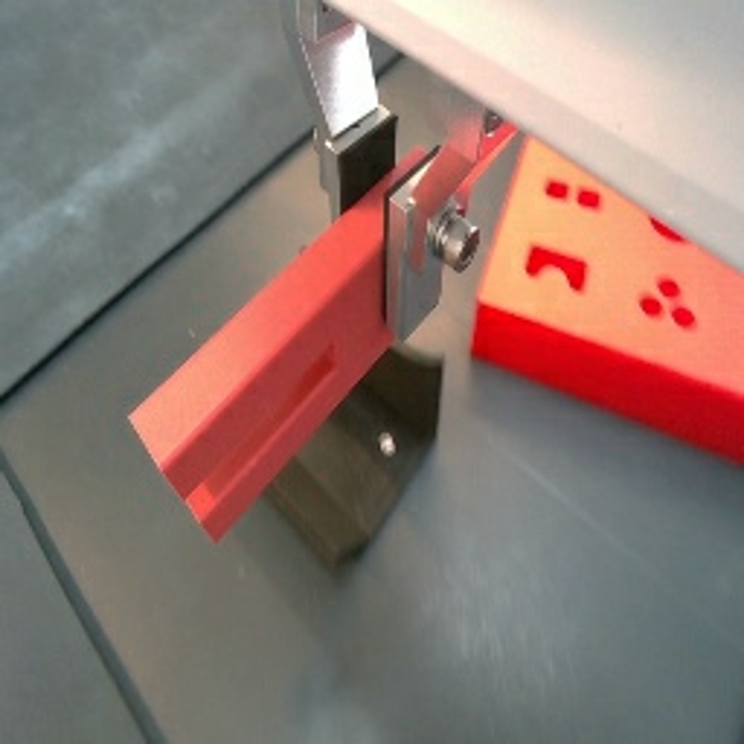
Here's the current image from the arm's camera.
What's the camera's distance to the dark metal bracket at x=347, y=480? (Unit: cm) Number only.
31.5
